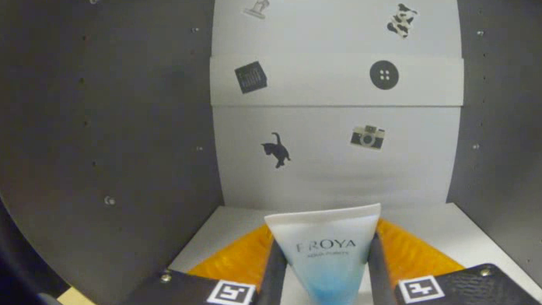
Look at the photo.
Input: depth check: the cabinet floor located at [445, 226] vs the point at [148, 8], which is farther
Output: cabinet floor located at [445, 226]
Input: The back panel located at [337, 15] or the point at [129, 36]: which one is farther away from the camera?
Output: back panel located at [337, 15]
Input: Looking at this photo, would you say the point at [445, 91] is nearer to the camera than the point at [117, 99]? (yes/no)
Output: No
Input: Q: distance between the point at [148, 8] and the point at [414, 20]? In millimeters, please. Just the number.
Output: 322
Input: Check: the point at [458, 134] nearer than 570 millimetres to camera? (yes/no)
Output: Yes
Input: At what distance from the camera does the point at [279, 53] appear? In millimeters, please. Just the number.
Output: 308
Input: From the camera, how far is the point at [414, 20]? In millimeters, please. Just the number.
Output: 254
